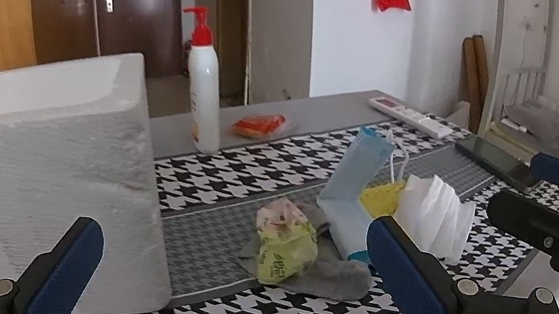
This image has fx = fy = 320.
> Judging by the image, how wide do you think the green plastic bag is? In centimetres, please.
4.3 cm
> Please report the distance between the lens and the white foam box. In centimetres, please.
14.2 cm
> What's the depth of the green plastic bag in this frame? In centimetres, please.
23.8 cm
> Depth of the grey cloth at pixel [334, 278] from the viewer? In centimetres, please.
22.3 cm
